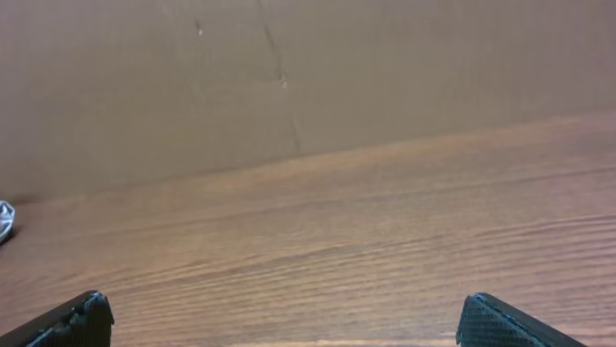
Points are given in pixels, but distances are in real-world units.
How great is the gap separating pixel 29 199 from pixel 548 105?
960 mm

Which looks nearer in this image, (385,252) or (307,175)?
(385,252)

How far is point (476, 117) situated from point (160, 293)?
50.8cm

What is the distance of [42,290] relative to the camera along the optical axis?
0.45m

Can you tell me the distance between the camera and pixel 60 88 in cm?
60.9

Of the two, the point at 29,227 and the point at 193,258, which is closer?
the point at 193,258

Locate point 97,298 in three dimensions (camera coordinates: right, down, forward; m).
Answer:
(-0.050, 0.030, 0.086)

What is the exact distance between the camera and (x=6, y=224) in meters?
0.60

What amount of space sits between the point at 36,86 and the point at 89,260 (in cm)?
33.7

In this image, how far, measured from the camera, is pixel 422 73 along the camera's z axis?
561mm

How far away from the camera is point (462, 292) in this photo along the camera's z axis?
322mm

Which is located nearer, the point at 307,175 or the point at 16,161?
the point at 307,175

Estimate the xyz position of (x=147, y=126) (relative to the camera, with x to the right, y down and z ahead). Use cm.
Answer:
(-27.9, -8.1, 63.5)

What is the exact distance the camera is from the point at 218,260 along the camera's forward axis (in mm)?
432

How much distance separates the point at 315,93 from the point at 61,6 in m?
0.41

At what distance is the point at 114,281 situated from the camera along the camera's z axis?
0.44 metres

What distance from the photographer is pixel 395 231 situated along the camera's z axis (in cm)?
41.1
